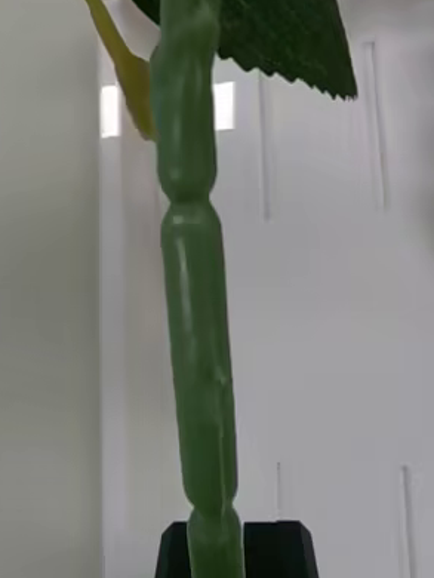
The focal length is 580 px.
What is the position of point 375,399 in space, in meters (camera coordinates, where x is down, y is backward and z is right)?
(0.045, -0.242, 0.065)

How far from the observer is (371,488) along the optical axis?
241 millimetres

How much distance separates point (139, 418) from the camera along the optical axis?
25.0cm

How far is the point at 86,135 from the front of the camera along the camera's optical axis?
0.300m

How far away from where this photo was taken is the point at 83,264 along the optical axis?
296mm

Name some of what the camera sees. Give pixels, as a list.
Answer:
- upright green leafy stem (194,218)

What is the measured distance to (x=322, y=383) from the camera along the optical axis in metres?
0.250

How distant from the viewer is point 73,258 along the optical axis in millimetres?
299

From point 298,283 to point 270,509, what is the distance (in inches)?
3.83

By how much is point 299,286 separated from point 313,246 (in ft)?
0.061

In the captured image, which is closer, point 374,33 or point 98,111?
point 374,33

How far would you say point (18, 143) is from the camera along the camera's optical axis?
314 millimetres

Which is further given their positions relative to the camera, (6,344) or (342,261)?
(6,344)

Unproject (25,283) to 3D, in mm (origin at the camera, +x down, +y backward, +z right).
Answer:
(-3, -307, -100)

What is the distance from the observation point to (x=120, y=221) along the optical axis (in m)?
0.246

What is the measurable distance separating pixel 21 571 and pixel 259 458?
13.9 centimetres

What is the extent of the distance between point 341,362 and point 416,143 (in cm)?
9.8

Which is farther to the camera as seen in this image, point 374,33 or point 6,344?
point 6,344
